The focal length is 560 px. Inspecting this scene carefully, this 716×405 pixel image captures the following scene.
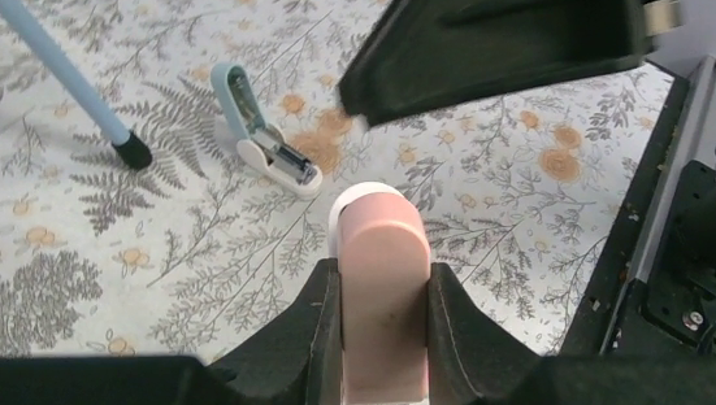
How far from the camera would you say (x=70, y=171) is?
402mm

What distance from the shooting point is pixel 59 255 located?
364 mm

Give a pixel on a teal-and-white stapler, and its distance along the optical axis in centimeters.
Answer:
(263, 133), 42.3 centimeters

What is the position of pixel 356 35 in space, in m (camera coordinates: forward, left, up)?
(0.547, 0.000, 0.164)

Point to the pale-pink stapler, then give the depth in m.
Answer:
[381, 309], 0.134 m

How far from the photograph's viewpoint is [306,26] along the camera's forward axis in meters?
0.54

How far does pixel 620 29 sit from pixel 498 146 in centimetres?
35.0

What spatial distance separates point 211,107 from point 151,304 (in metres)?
0.18

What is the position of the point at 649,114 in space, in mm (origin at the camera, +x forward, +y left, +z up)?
(560, -304, 92)

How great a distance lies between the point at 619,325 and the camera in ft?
1.31

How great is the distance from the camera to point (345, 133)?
0.47 m

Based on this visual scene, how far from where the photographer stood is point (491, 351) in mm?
84

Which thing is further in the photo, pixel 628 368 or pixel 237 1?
pixel 237 1

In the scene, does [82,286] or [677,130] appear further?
[677,130]

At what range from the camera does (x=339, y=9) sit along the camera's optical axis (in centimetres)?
56.6

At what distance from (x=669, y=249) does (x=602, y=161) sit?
0.10m

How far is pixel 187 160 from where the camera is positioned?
425mm

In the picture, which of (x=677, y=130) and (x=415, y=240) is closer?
(x=415, y=240)

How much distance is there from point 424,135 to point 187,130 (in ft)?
0.63
